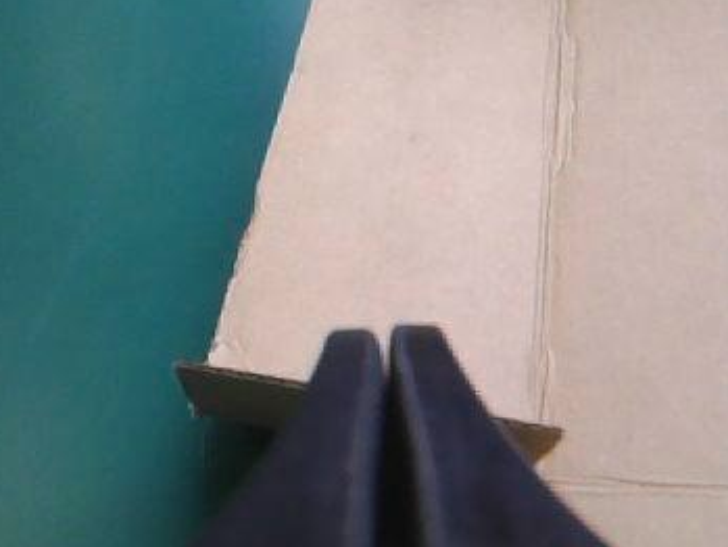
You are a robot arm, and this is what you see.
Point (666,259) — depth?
27.9 cm.

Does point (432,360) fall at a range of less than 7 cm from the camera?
Nope.

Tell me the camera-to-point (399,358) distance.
10.9 cm.

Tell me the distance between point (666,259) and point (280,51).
22.6 cm.

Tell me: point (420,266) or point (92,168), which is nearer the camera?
Point (420,266).

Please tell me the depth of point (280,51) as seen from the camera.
44.7 cm.

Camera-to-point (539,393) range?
25.9 cm.

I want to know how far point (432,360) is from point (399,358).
0.4 cm.

